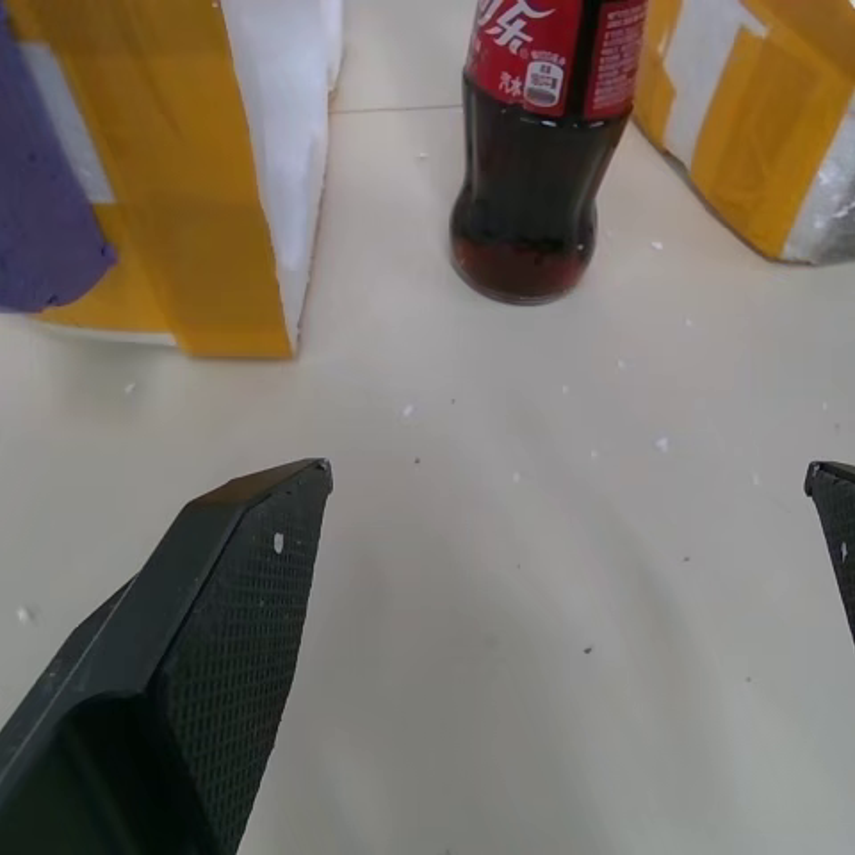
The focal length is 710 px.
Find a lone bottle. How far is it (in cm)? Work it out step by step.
Position in the image: (542, 162)
Edge pixels: (466, 133), (611, 157)
Size in pixels = sqrt((611 - 466)^2 + (157 - 133)^2) = 147 px
Real size: about 4.8 cm
Depth = focal length * real size / size in pixels = 710 * 4.8 / 147 = 23.2 cm
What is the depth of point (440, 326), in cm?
26.1
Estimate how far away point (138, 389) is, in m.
0.23
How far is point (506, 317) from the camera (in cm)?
26.8
